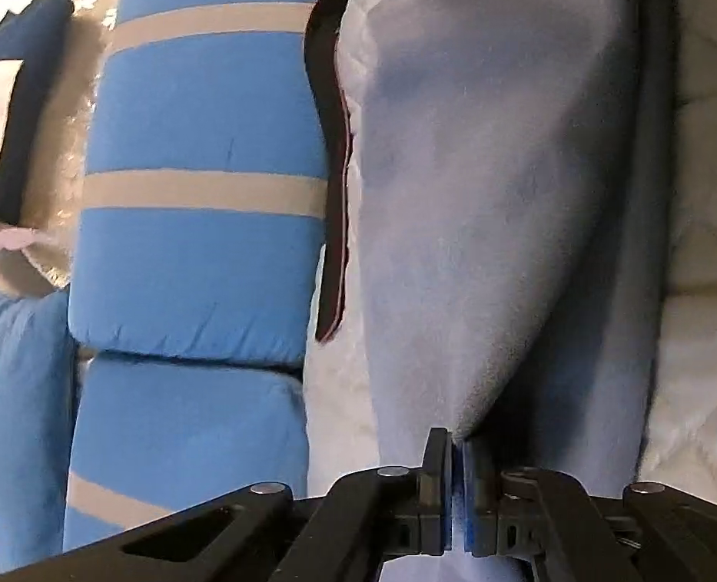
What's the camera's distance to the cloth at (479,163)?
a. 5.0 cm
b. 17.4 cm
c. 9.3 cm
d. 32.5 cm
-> b
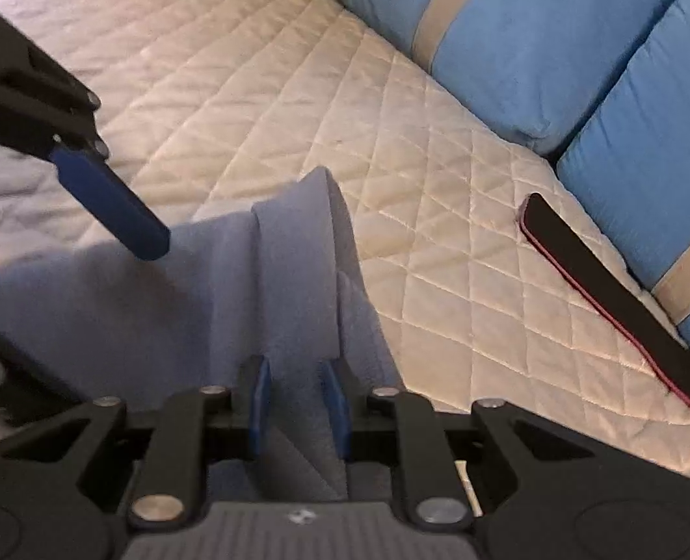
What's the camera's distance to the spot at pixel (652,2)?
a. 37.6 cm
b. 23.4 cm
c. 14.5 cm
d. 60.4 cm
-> a
